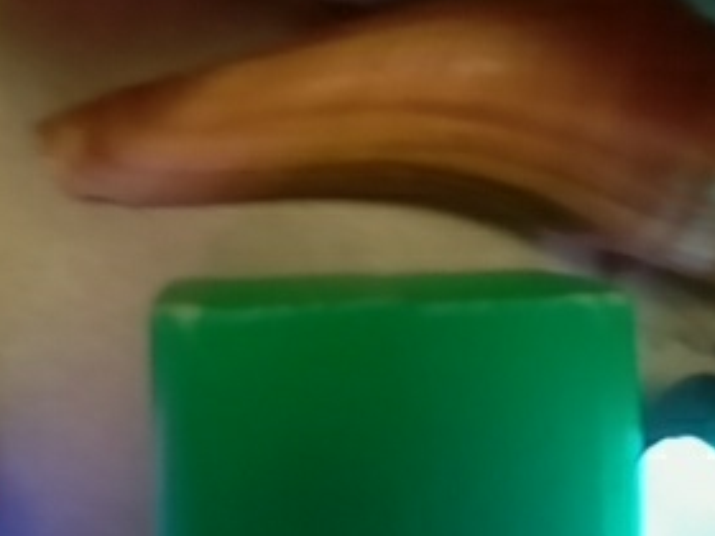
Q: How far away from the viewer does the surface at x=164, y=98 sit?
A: 2.4 inches
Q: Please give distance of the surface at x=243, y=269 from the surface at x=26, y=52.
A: 1.0 inches
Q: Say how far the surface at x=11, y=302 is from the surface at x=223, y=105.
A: 1.0 inches
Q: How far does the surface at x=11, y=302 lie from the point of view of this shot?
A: 2.6 inches
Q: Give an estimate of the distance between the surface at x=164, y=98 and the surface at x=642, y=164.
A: 1.3 inches
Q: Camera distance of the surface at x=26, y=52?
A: 2.5 inches
